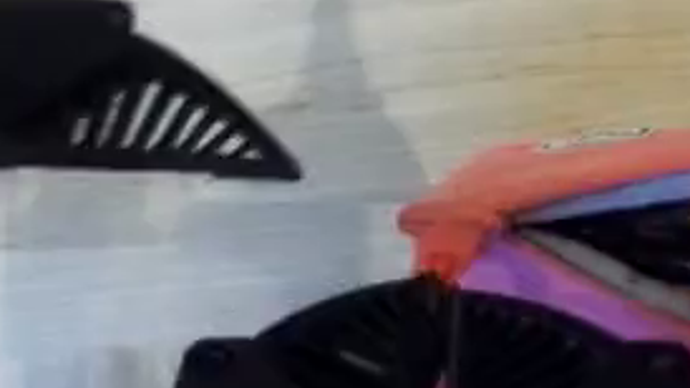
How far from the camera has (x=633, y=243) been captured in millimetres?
249

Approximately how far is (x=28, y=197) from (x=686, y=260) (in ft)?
1.011

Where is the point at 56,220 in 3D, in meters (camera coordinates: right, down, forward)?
(-0.130, 0.012, 0.433)

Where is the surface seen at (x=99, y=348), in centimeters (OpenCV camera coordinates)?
(-10.5, 6.7, 40.9)

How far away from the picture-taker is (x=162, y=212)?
0.409 m

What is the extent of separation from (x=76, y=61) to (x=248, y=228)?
15.2cm

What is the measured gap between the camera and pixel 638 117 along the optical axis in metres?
0.324

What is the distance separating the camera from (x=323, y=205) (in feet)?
1.228

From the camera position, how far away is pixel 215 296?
38.8 centimetres

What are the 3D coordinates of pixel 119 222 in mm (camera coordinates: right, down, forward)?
(-99, 13, 418)

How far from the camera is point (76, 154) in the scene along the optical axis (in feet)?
0.835

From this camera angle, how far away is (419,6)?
37.3cm

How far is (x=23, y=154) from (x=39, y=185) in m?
0.201

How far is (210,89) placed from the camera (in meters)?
0.262

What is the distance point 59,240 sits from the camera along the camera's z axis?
430 mm

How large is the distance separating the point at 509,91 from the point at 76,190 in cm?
20.5
